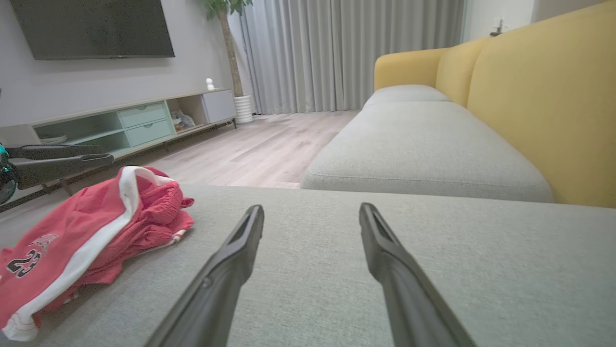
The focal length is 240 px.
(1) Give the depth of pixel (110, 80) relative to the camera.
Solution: 1.97 m
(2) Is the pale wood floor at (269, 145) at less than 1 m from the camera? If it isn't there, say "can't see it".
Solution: no
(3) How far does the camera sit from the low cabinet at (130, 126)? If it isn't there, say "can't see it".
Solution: 1.86 m
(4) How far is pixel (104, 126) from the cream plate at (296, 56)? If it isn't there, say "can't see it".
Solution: can't see it
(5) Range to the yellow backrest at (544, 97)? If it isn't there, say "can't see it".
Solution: 0.59 m
